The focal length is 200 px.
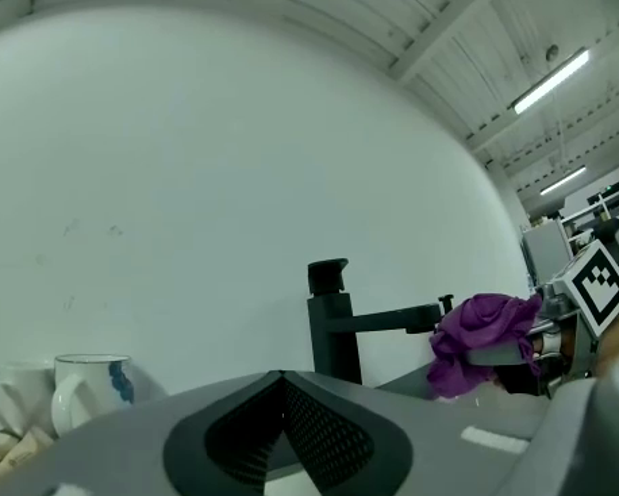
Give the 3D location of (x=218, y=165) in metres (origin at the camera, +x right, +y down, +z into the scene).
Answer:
(-0.149, -0.142, 0.314)

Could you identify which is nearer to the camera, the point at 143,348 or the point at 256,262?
the point at 143,348

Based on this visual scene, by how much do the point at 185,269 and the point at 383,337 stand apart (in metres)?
0.341

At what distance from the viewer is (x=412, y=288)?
438mm

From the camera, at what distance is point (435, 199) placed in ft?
2.362

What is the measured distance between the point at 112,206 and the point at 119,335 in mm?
176

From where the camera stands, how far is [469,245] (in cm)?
76.4

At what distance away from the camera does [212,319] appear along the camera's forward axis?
222mm

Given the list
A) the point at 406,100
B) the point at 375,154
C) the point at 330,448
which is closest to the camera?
the point at 330,448

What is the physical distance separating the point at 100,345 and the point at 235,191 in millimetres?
284

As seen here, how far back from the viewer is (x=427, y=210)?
2.086 ft

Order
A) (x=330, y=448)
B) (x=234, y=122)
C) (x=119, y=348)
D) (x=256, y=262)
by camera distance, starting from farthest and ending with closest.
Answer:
(x=234, y=122)
(x=256, y=262)
(x=119, y=348)
(x=330, y=448)

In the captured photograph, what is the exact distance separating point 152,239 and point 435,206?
0.822 metres

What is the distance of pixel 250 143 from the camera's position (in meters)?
0.370

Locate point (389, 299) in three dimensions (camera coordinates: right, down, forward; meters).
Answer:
(0.161, 0.098, 0.387)

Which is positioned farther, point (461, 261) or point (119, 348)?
point (461, 261)

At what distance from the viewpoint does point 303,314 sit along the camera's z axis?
11.23 inches

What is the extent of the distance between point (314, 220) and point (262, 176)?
121 millimetres

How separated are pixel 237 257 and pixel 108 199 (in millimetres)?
207

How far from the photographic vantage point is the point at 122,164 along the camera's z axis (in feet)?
0.759

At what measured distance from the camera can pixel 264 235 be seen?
30.4 centimetres

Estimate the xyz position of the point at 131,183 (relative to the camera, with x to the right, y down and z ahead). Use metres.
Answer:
(-0.254, -0.104, 0.230)

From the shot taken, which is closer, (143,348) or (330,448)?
(330,448)
